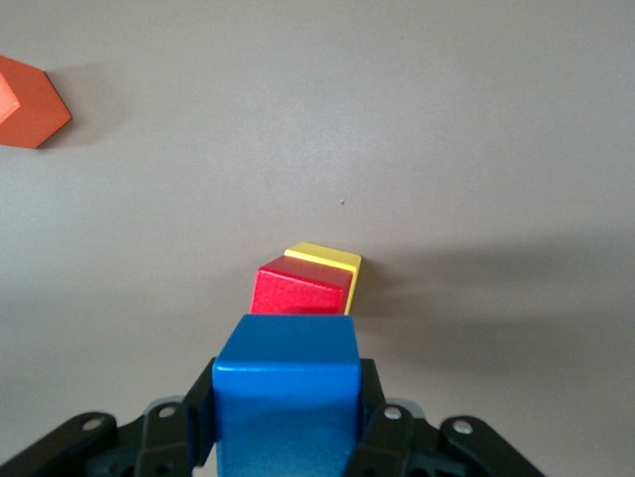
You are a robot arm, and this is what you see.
**Where in the image do you see a blue block, and how far from the camera (in cm)?**
(287,383), 13.2 cm

**Compute the depth of the yellow block in camera coordinates.**
about 26.2 cm

**For this photo, is the spot at pixel (128,331) or the spot at pixel (452,238) closer to the camera?**
the spot at pixel (452,238)

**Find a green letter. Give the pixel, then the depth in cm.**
I can't find the green letter in this picture.

